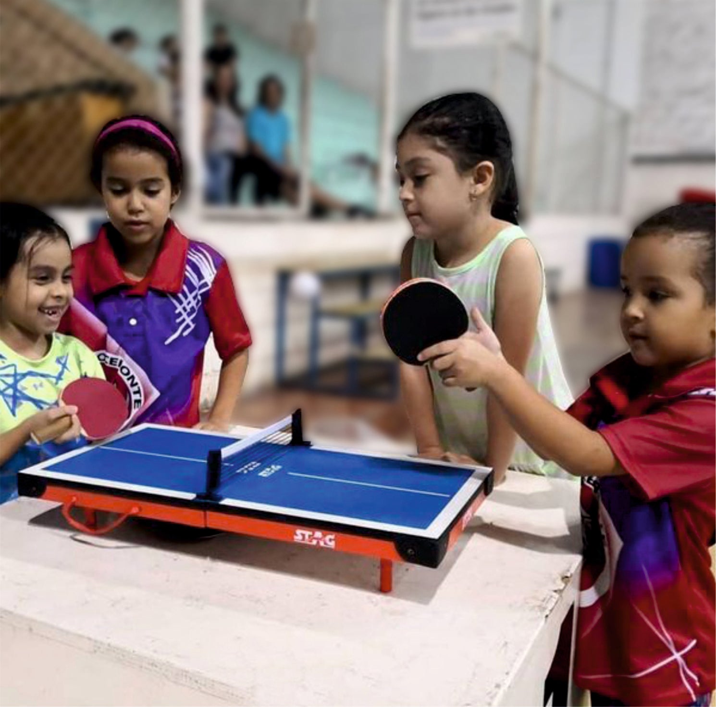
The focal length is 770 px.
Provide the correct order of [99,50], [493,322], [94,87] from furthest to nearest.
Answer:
[99,50] → [94,87] → [493,322]

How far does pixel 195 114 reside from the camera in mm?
3385

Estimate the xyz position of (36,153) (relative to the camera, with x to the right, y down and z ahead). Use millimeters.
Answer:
(-1442, -898, 3461)

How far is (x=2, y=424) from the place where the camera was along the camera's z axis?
3.36ft

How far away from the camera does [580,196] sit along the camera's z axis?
9.27m

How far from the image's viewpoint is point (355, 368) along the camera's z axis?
4.35 m

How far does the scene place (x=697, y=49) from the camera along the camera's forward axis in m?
7.71

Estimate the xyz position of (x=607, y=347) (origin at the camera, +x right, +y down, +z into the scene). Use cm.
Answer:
(168, -4, 518)

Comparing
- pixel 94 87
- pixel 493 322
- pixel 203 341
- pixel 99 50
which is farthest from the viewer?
pixel 99 50

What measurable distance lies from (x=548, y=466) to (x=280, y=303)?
10.2ft

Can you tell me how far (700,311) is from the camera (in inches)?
29.7

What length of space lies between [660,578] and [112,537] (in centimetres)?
63

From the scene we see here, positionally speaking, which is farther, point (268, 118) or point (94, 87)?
point (268, 118)

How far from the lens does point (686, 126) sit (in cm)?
834

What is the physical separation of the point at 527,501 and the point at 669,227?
44cm

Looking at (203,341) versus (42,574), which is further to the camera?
(203,341)

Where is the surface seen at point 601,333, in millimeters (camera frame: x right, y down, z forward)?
(1835, -148, 5809)

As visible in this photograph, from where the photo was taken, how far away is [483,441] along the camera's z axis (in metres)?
1.12

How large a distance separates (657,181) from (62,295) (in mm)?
8786

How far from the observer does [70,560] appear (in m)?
0.85

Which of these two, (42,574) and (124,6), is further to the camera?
(124,6)

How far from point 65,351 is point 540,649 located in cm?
75

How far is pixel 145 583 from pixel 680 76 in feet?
28.8
